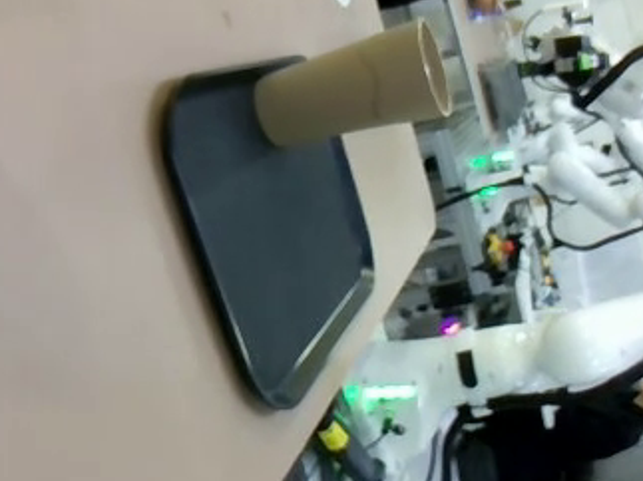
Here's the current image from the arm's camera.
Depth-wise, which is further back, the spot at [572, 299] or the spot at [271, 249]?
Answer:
The spot at [572, 299].
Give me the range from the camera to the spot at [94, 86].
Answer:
42.7 cm.
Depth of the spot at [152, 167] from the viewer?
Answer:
47.0 cm.
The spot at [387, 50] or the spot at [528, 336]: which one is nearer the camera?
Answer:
The spot at [387, 50].
